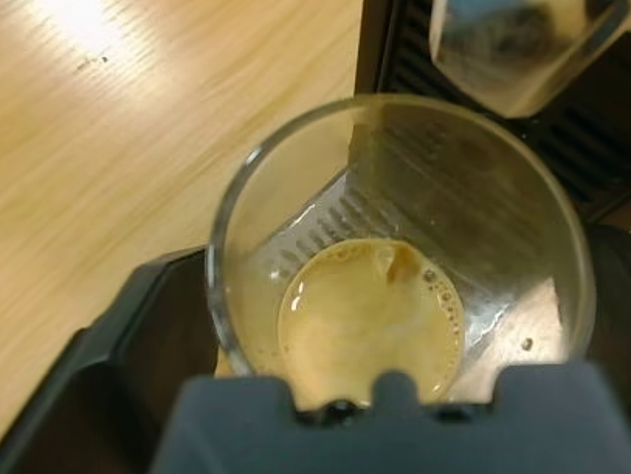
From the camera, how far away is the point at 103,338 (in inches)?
3.25

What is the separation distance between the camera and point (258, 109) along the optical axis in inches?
8.72

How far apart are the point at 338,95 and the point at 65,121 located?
0.385 ft

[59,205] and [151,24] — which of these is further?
[151,24]

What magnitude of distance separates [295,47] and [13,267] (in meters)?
0.154

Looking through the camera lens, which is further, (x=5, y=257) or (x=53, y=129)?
(x=53, y=129)

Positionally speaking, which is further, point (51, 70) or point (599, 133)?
point (51, 70)

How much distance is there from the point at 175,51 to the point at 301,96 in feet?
0.198

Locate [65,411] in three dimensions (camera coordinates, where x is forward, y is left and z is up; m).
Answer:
(0.073, 0.038, -0.027)

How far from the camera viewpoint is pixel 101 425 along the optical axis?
8.0 cm

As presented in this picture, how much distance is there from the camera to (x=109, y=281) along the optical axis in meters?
0.189

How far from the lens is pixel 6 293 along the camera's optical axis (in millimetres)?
186

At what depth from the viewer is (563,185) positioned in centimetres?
10.7

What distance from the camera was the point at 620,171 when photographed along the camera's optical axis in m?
0.092

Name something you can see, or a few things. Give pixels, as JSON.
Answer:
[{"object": "clear glass", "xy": [399, 250]}]

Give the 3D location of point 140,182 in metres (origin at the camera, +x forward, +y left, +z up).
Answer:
(0.205, 0.071, 0.022)

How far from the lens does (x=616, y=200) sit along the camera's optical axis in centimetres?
9.9

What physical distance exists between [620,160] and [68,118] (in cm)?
21.1
